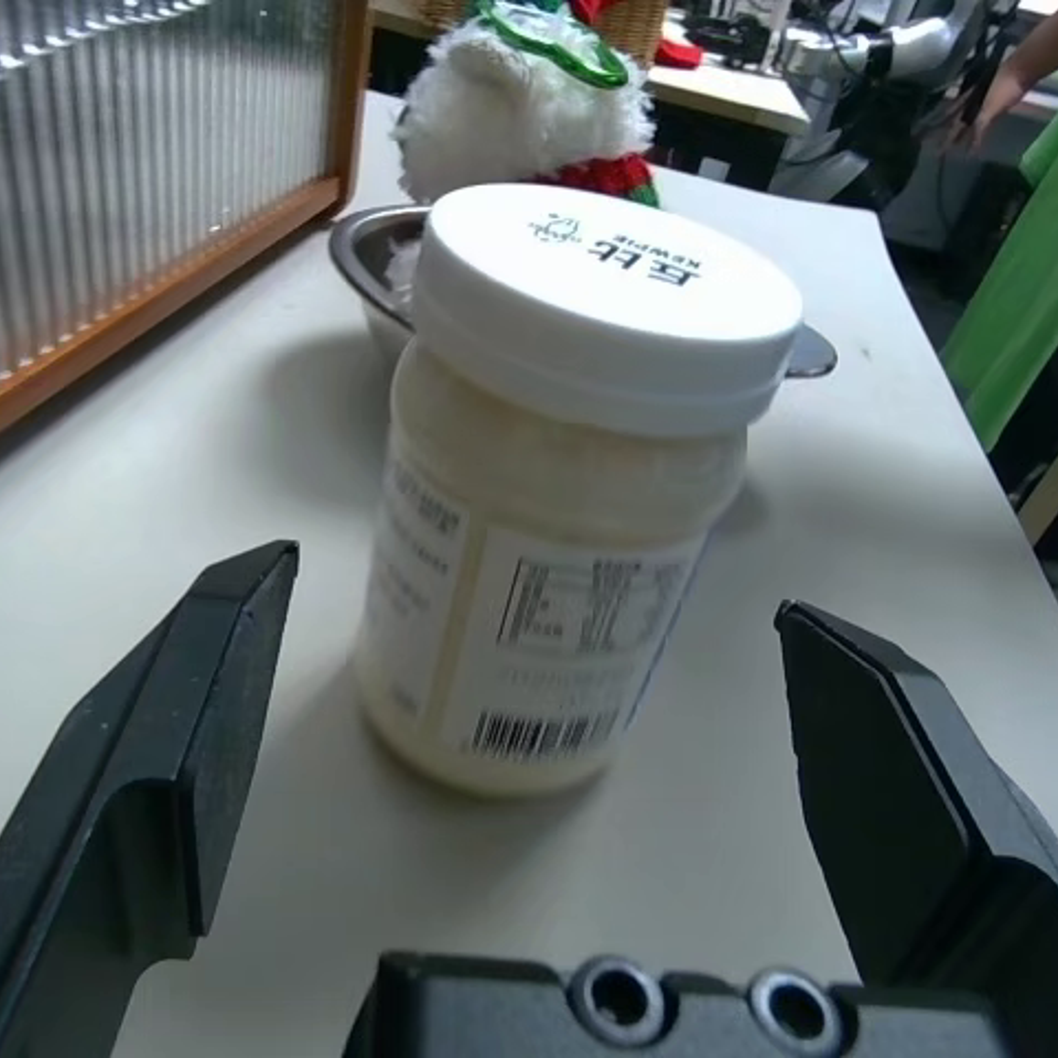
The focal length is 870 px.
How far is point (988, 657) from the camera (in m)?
0.244
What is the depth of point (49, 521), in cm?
22.0
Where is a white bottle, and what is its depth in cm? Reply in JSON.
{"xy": [598, 353], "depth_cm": 12.2}
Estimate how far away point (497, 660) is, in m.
0.152
